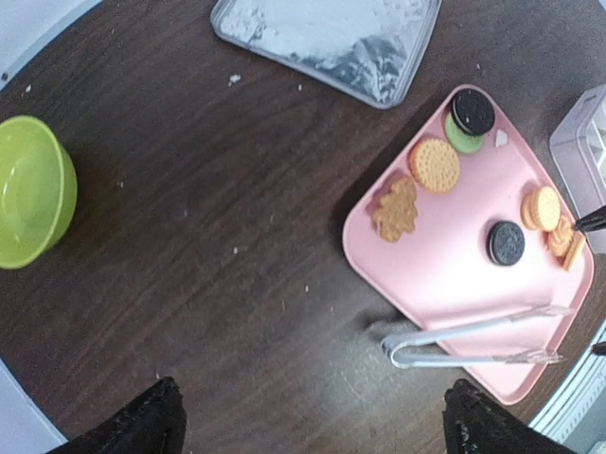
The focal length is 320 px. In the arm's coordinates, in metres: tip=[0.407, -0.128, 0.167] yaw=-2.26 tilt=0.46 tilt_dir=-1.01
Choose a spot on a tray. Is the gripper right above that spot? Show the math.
Tray: pixel (436, 274)
Going straight down, the gripper lands at: (283, 304)
Offset right in the picture ≈ 0.136 m
Offset up in the picture ≈ 0.020 m
Picture right, in the arm's axes = (cos(yaw), sin(yaw)) = (cos(-2.26), sin(-2.26)) = (-0.636, -0.772)
Picture up, in the arm's axes = (-sin(yaw), cos(yaw)) = (0.772, -0.636)
Move = offset right × picture right + offset up × picture up = 0.136 × (-0.636, -0.772) + 0.020 × (0.772, -0.636) = (-0.071, -0.118) m
Target = tip + move = (0.407, -0.128) + (-0.071, -0.118) = (0.336, -0.246) m
Length of the move = √((-0.071)² + (-0.118)²) = 0.138 m
Lined up (within 0.02 m)? 0.138 ≥ 0.02, so no
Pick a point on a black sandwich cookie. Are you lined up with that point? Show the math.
Black sandwich cookie: pixel (506, 243)
Going straight down, the gripper lands at: (283, 304)
Offset right in the picture ≈ 0.210 m
Offset up in the picture ≈ 0.049 m
Picture right, in the arm's axes = (cos(yaw), sin(yaw)) = (cos(-2.26), sin(-2.26)) = (-0.636, -0.772)
Picture up, in the arm's axes = (-sin(yaw), cos(yaw)) = (0.772, -0.636)
Move = offset right × picture right + offset up × picture up = 0.210 × (-0.636, -0.772) + 0.049 × (0.772, -0.636) = (-0.096, -0.193) m
Target = tip + move = (0.407, -0.128) + (-0.096, -0.193) = (0.311, -0.321) m
Length of the move = √((-0.096)² + (-0.193)²) = 0.216 m
Lined up (within 0.02 m)? 0.216 ≥ 0.02, so no
